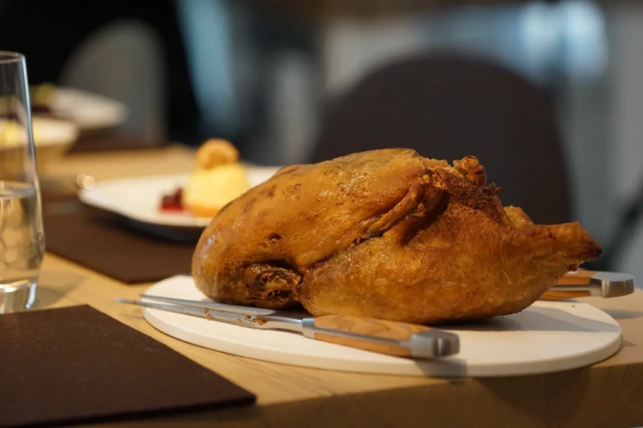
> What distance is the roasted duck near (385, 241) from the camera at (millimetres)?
1018mm.
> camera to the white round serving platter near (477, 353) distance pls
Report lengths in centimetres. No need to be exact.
It's 97cm away.
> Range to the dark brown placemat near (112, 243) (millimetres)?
That's 1440mm.
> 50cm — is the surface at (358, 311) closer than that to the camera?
No
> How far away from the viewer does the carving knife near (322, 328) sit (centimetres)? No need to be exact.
100cm or so.
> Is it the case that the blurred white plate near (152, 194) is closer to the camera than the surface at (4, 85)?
No
